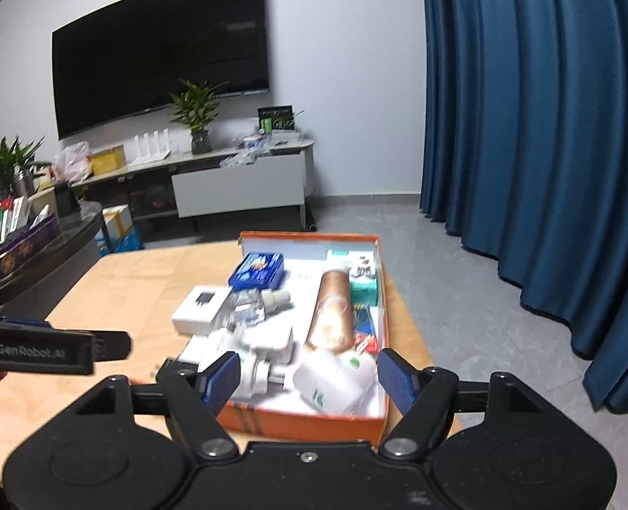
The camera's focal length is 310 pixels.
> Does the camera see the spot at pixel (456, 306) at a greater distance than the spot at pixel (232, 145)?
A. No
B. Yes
A
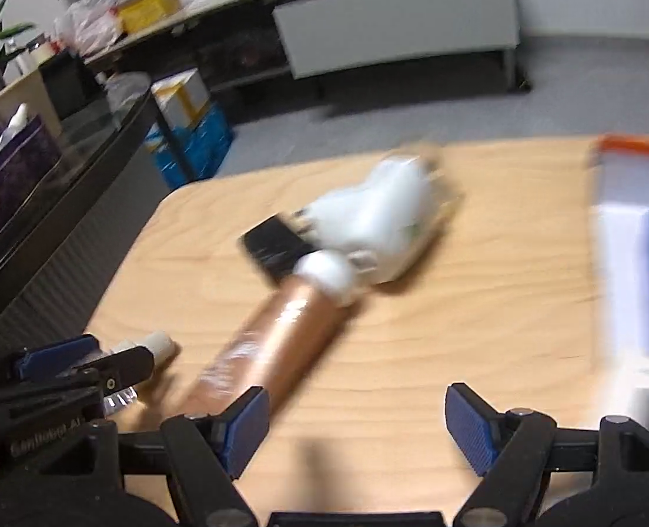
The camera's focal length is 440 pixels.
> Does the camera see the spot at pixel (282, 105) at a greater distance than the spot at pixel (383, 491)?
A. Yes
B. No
A
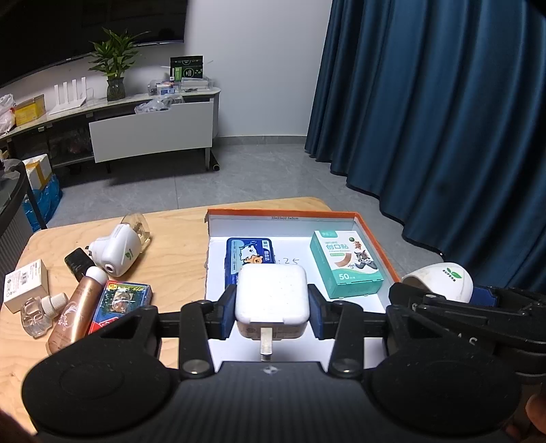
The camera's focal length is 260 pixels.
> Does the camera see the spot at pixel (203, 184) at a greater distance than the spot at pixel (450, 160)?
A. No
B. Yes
B
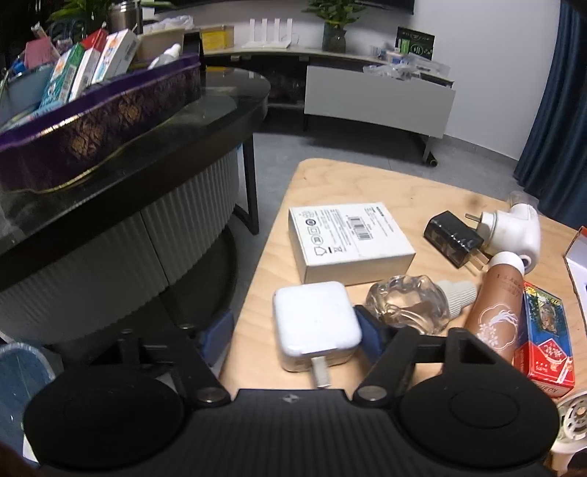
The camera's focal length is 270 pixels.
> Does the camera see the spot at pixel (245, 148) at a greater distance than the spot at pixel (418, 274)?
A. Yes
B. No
A
